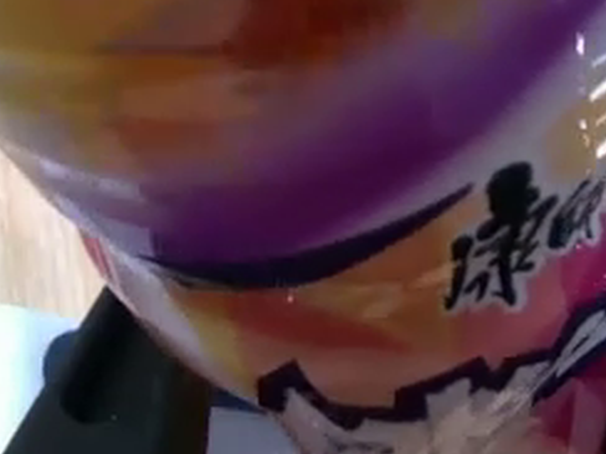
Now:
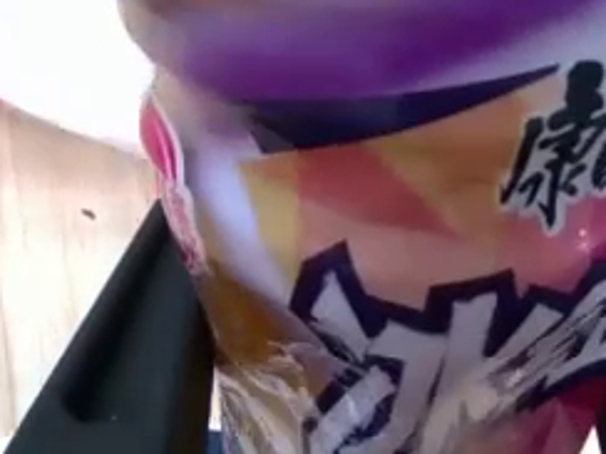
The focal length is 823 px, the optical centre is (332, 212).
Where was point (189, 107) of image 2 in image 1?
moved
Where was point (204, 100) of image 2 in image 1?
moved
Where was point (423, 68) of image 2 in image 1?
moved
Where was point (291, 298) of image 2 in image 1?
on the gripper
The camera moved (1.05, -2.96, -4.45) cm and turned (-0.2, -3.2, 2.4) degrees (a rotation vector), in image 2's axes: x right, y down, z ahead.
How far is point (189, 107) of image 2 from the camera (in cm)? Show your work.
In image 1: it moved, so can't triangulate
Depth by eye ≈ 7.1 cm
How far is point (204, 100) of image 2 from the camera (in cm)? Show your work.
In image 1: it moved, so can't triangulate
Depth by eye ≈ 6.9 cm
